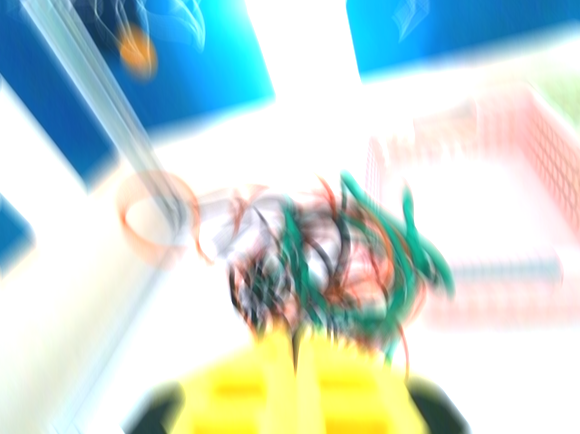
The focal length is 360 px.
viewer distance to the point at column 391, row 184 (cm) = 51.1
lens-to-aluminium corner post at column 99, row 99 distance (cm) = 55.6
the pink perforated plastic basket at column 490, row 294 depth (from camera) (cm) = 28.6
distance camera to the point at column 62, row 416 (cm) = 38.4
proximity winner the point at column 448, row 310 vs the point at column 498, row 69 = point at column 448, row 310
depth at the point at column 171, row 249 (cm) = 59.5
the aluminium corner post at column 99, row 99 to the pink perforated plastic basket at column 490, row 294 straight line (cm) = 59.1
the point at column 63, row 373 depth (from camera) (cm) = 44.9
